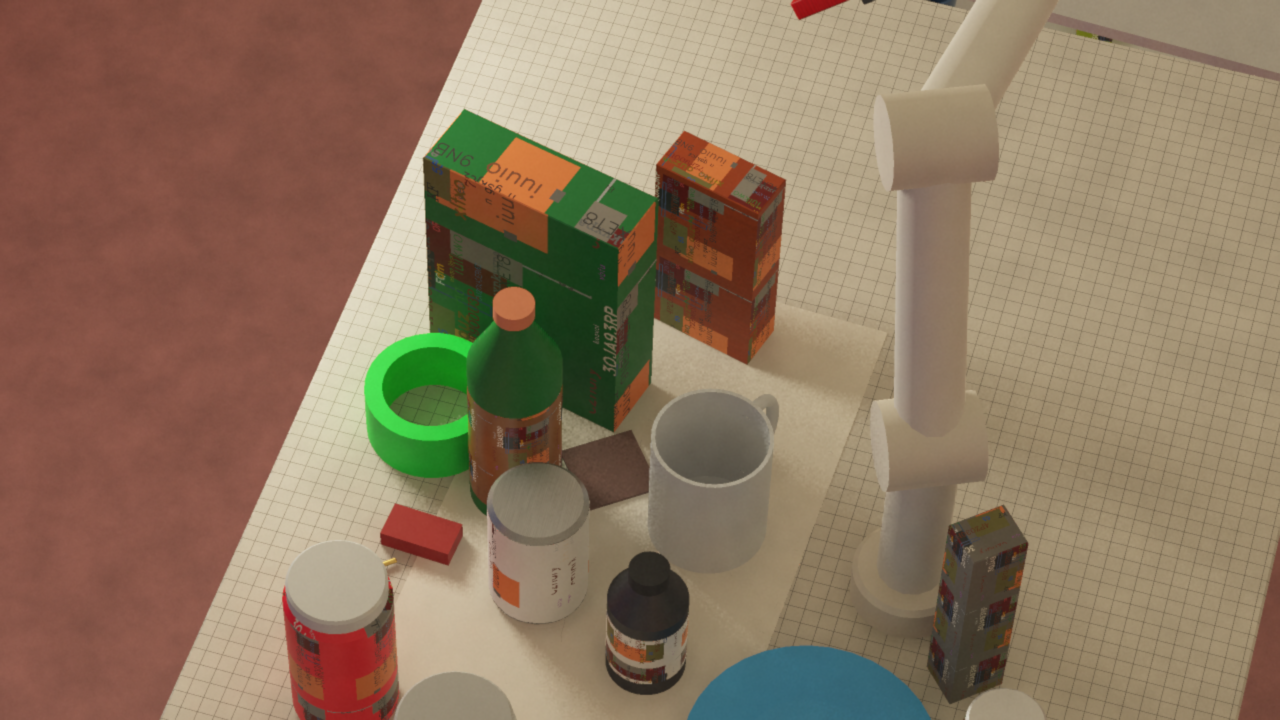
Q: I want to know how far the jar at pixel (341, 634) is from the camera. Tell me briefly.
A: Depth: 2.4 m.
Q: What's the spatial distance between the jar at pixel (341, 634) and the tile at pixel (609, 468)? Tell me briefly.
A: Just about 0.3 m.
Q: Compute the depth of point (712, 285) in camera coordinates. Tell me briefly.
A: Looks like 2.7 m.
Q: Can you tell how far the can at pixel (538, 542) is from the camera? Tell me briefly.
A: Looks like 2.5 m.
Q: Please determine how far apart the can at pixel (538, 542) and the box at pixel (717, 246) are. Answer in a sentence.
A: That's roughly 0.3 m.
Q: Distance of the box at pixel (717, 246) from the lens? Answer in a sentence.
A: The depth is 2.7 m.
